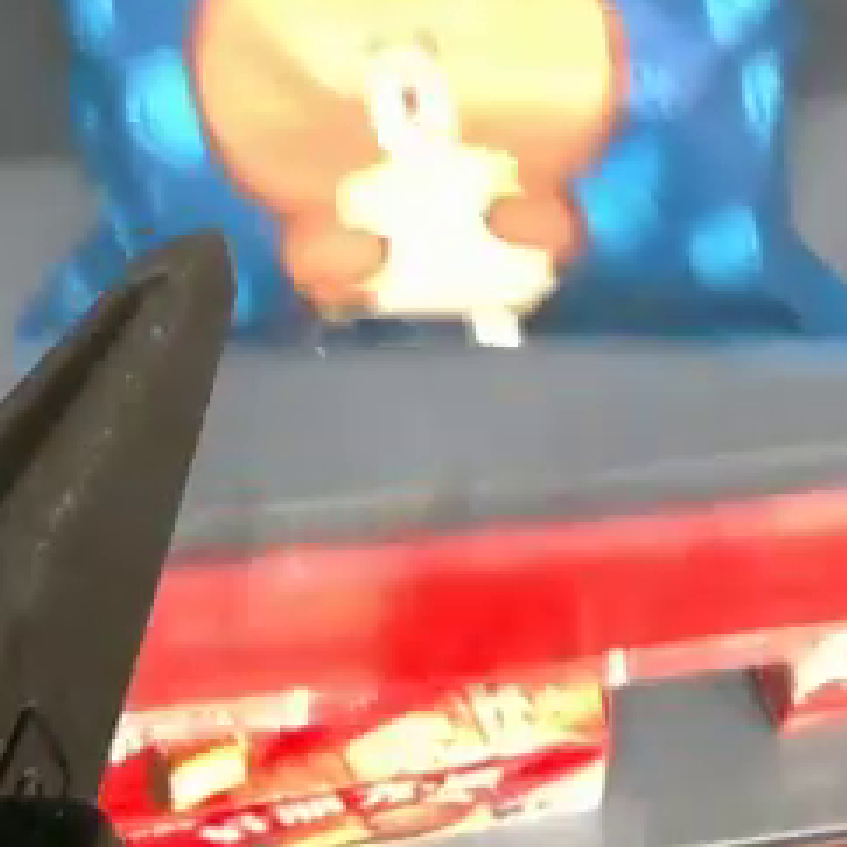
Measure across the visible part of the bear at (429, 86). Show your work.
True size ≈ 8.9 cm
Endpoints: (189, 49), (618, 115)
Size in pixels = sqrt((618 - 189)^2 + (115 - 49)^2) = 434 px
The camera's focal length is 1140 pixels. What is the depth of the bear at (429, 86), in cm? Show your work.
Distance = focal length * true size / size in pixels = 1140 * 8.9 / 434 = 23.4 cm
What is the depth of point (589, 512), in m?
0.27
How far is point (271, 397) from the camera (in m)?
0.28
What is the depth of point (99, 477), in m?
0.09
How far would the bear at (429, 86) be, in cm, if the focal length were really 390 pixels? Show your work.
Distance = focal length * true size / size in pixels = 390 * 8.9 / 434 = 8.0 cm
